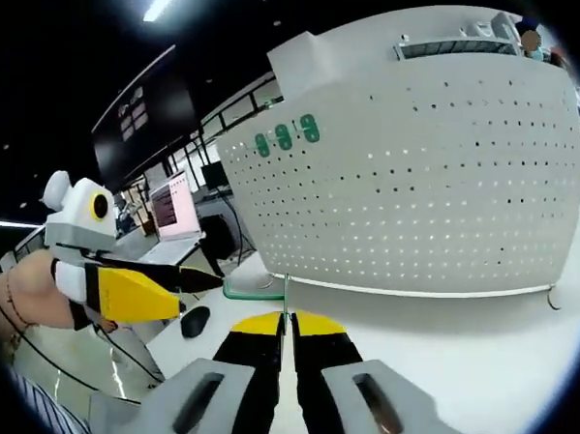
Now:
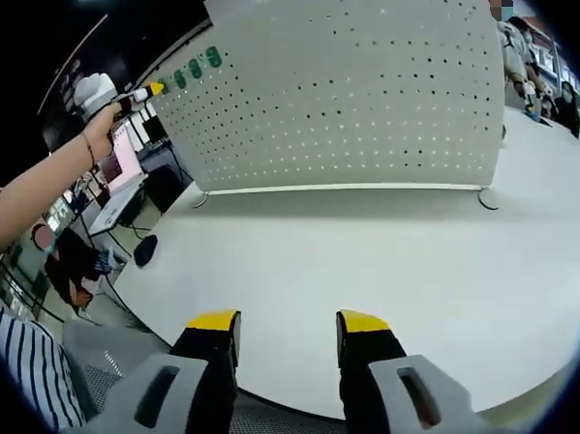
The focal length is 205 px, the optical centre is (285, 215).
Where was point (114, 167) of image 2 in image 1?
[169, 214]
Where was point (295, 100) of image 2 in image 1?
[403, 203]
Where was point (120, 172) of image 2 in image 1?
[175, 221]
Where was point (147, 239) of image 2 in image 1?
[199, 309]
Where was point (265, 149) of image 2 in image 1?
[355, 249]
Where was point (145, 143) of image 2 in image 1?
[201, 186]
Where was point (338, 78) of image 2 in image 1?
[452, 185]
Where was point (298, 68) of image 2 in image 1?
[413, 166]
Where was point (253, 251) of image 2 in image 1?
hidden
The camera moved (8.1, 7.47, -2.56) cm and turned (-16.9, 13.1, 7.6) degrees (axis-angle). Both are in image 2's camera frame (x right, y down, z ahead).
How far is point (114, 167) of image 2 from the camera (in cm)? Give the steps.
Same point in image 1: (169, 214)
Lens distortion: too large to triangulate
Estimated depth ≈ 62.6 cm
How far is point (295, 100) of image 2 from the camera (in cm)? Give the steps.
Same point in image 1: (403, 203)
Lens distortion: too large to triangulate
Estimated depth ≈ 29.4 cm
